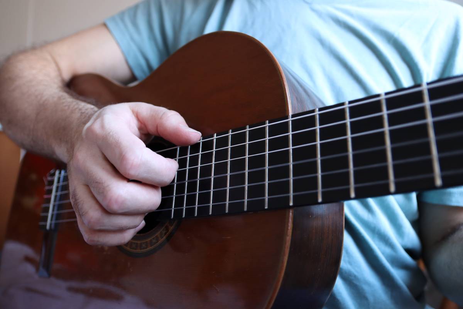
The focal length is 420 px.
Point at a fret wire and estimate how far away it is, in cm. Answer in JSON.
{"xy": [432, 136], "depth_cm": 23.1}
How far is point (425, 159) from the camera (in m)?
0.231
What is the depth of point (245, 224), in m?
0.307
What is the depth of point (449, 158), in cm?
22.3
